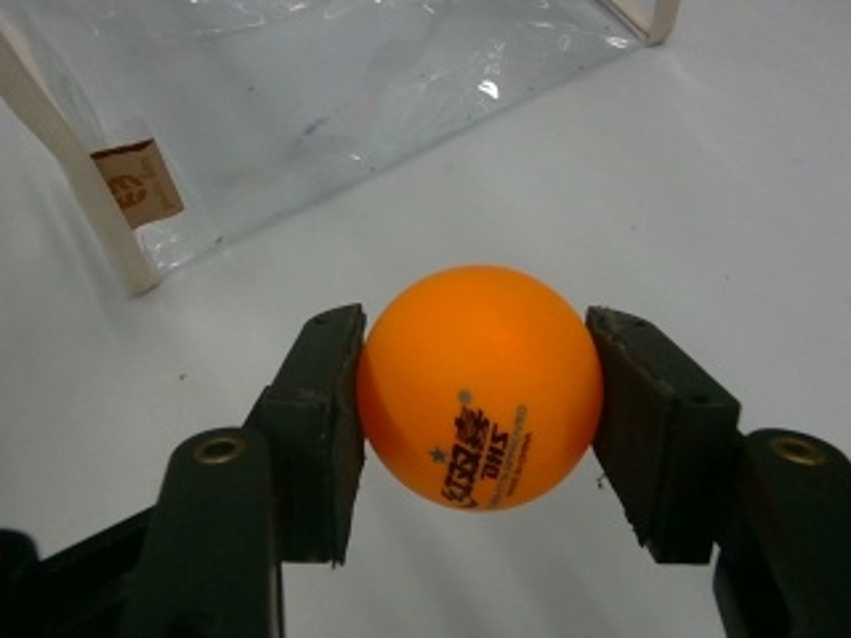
The breadth of the orange ball is about 3.3cm.
